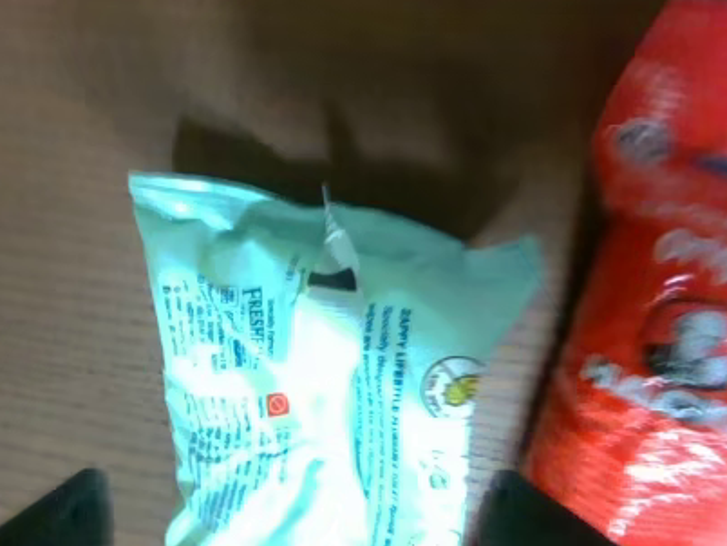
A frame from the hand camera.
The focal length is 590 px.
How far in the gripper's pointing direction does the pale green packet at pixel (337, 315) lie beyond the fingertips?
roughly 24 millimetres

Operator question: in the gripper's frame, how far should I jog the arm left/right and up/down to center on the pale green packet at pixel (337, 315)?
9 millimetres to the right and 22 millimetres up

